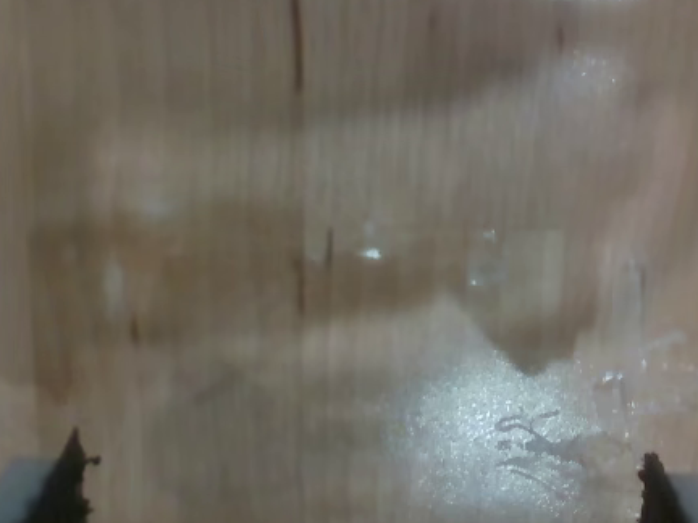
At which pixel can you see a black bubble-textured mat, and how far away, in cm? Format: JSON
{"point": null, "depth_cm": null}
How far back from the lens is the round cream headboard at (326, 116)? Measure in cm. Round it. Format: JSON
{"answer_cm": null}
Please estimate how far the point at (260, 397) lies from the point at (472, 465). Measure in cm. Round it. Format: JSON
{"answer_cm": 4}
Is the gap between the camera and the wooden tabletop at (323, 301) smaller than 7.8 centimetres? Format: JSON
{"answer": false}
